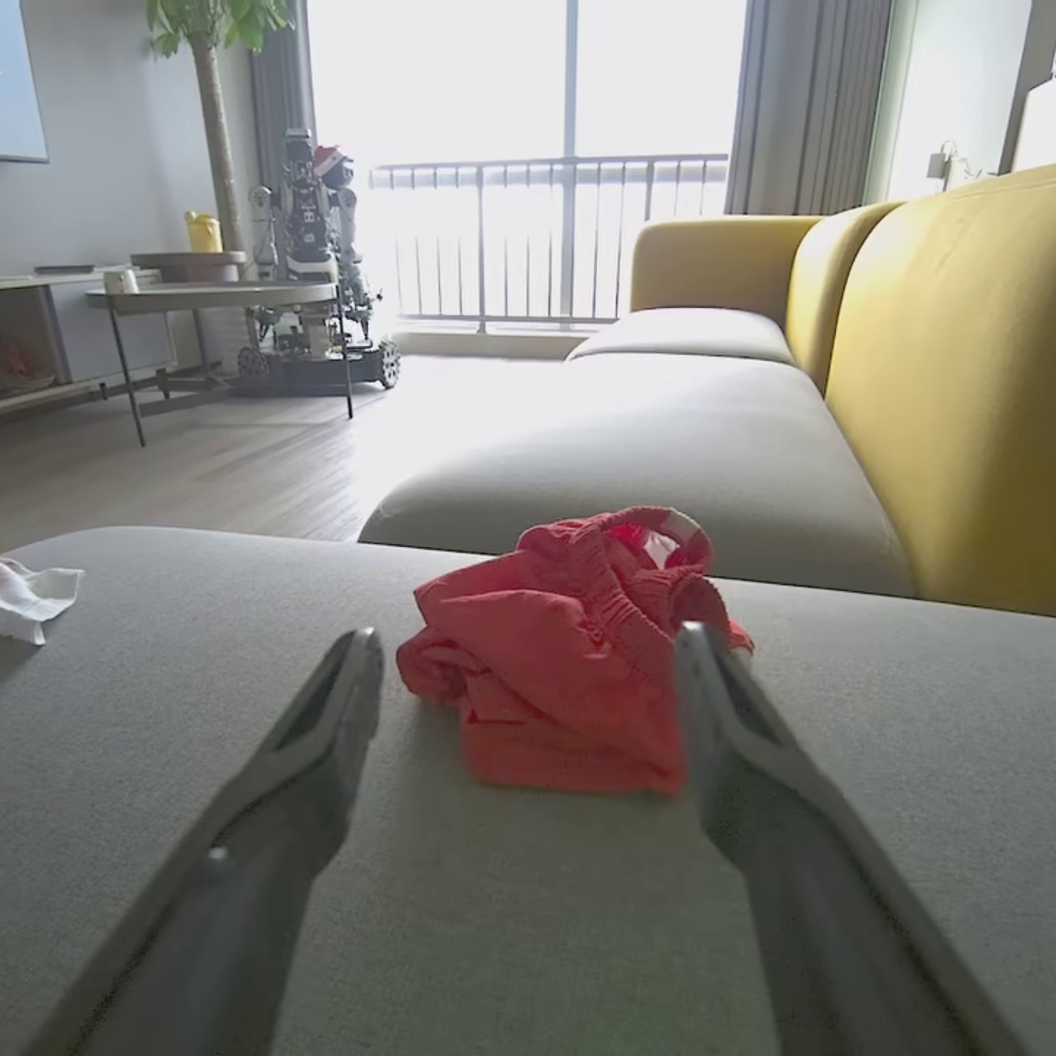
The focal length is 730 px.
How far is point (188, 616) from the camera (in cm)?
44.7
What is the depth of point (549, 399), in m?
1.111
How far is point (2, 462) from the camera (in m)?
2.053
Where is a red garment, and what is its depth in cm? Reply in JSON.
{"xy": [537, 654], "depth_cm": 28.7}
